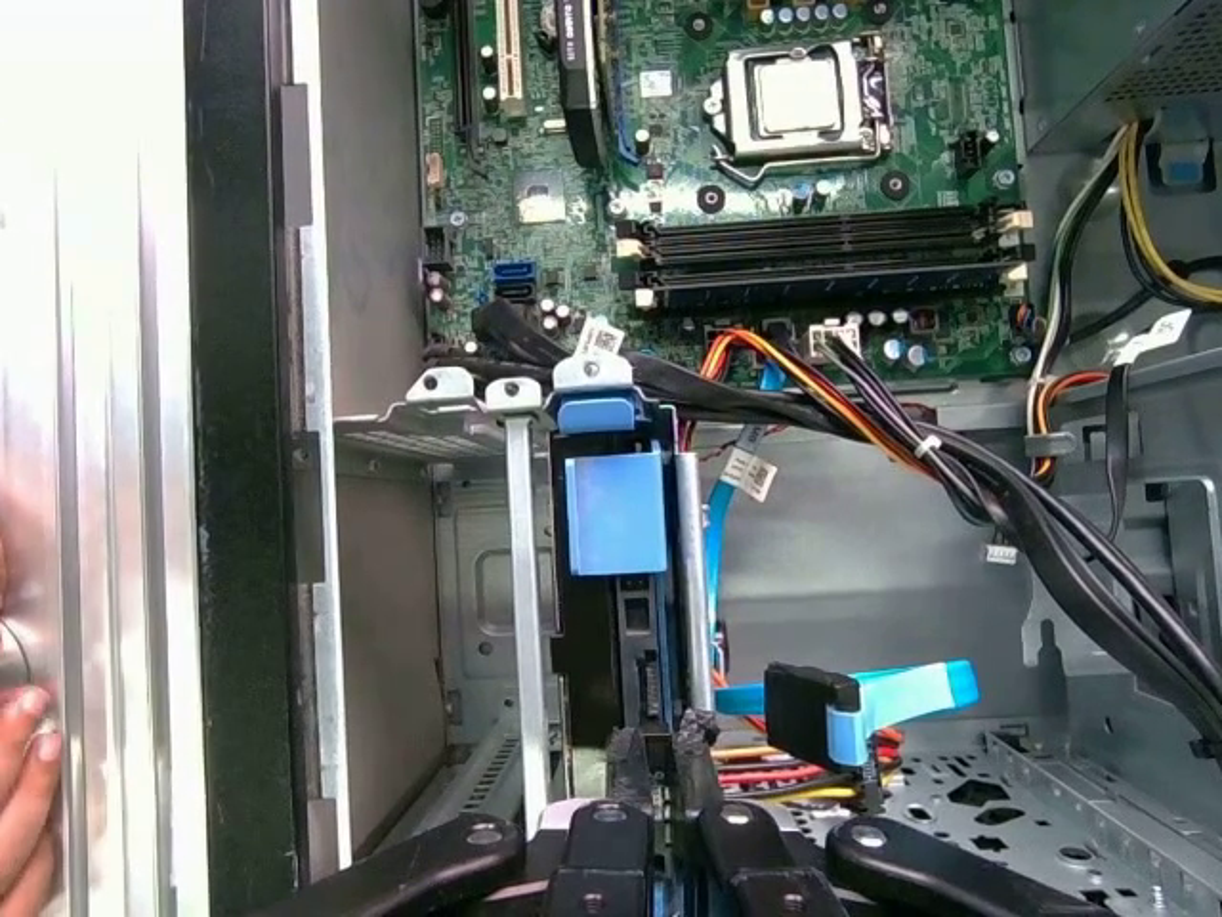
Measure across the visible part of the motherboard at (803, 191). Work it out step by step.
Real size ≈ 24.5 cm
Edge pixels: (424, 191), (1022, 191)
Apparent size = 1022 - 424 = 598 px
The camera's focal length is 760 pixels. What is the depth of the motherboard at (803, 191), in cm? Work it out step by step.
Depth = focal length · real size / apparent size = 760 · 24.5 / 598 = 31.1 cm
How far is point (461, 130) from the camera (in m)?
0.31
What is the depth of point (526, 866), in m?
0.11
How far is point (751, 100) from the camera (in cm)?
30.8
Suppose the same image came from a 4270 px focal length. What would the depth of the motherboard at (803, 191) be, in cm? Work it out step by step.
Depth = focal length · real size / apparent size = 4270 · 24.5 / 598 = 174.9 cm
